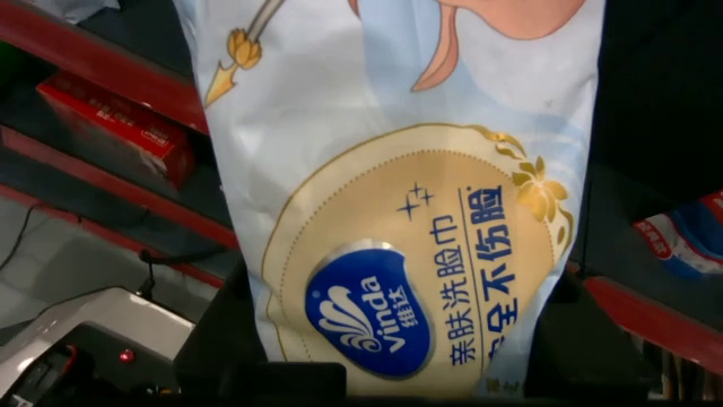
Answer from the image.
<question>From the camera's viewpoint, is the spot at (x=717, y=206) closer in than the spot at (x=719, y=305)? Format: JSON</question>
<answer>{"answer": true}</answer>
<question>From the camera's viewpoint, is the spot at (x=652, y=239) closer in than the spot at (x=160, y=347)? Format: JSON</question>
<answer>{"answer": true}</answer>
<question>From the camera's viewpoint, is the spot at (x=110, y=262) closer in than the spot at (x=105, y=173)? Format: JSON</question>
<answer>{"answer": false}</answer>
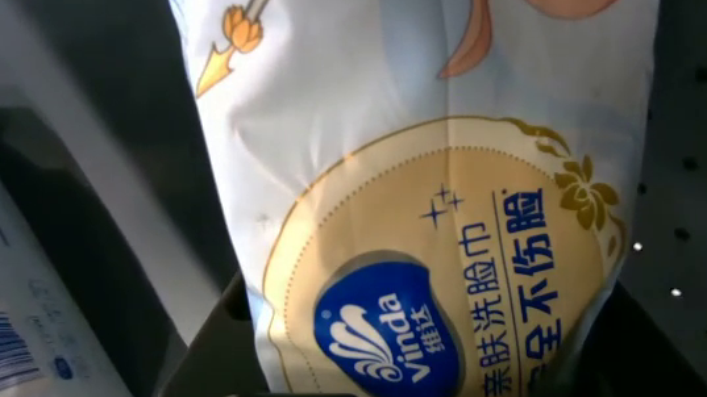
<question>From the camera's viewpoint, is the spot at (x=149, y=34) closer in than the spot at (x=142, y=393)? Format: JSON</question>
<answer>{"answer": false}</answer>
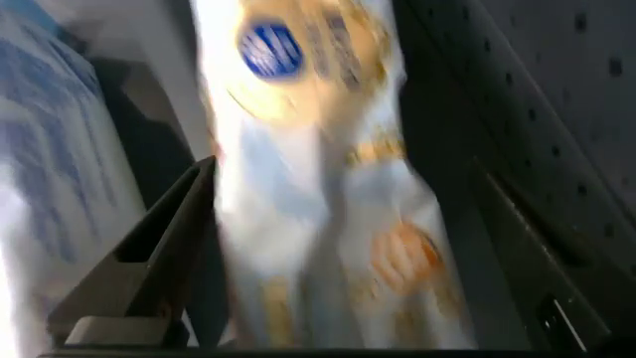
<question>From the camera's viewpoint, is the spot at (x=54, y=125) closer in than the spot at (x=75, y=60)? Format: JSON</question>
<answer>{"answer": true}</answer>
